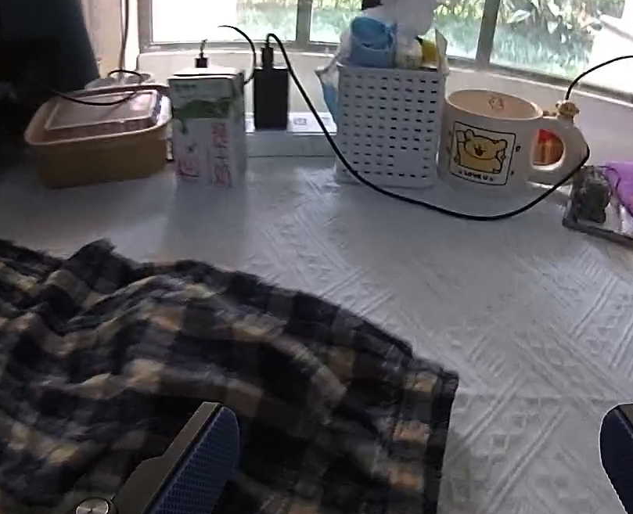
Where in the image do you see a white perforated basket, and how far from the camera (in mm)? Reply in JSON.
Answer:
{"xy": [390, 125], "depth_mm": 411}

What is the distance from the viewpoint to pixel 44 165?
43.1 cm

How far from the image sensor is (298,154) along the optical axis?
1.645 ft

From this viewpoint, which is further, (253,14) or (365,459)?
(253,14)

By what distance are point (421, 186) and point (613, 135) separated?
181.1 centimetres

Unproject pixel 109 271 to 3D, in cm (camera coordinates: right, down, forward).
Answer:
(-14.8, 0.9, 32.2)

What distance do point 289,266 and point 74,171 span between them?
26.3 centimetres

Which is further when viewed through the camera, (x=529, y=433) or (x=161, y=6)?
(x=161, y=6)

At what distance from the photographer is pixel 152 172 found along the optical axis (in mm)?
473

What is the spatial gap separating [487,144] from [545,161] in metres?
0.086

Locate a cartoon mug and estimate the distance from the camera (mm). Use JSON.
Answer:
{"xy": [491, 140], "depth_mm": 400}

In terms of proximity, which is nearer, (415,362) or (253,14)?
(415,362)

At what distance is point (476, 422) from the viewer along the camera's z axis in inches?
9.20

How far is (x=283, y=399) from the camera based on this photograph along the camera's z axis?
0.215 m

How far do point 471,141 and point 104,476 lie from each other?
0.381 metres

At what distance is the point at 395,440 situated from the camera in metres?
0.196

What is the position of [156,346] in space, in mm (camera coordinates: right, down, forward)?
(-81, 43, 227)

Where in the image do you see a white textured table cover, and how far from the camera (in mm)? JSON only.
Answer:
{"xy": [548, 305], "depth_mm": 304}

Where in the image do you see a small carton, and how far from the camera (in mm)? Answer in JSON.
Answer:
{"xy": [210, 127], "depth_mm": 422}

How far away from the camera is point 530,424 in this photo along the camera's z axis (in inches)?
8.99

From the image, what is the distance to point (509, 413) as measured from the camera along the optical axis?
23.6 centimetres
